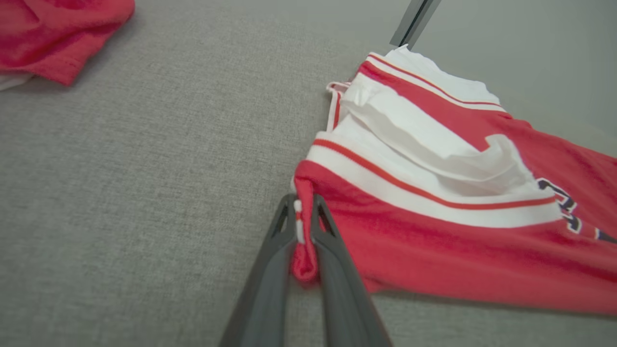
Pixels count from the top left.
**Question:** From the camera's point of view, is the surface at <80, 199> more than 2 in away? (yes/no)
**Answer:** Yes

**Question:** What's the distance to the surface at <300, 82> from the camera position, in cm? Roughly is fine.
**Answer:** Approx. 20 cm

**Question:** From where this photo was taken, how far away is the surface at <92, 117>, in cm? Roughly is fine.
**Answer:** Approx. 13 cm

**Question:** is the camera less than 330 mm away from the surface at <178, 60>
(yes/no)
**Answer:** Yes

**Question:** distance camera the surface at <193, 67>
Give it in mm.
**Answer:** Approx. 175 mm

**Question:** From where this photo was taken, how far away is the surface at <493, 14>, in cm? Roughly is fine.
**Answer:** Approx. 56 cm

